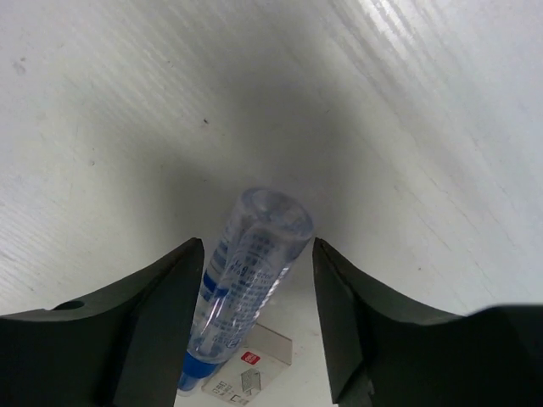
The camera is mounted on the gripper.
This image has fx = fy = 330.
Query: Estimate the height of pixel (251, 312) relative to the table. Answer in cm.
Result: 2.8
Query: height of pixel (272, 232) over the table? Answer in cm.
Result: 2.9
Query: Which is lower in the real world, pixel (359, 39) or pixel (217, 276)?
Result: pixel (359, 39)
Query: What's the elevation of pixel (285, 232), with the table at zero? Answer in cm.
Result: 2.7
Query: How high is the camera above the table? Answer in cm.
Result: 12.3
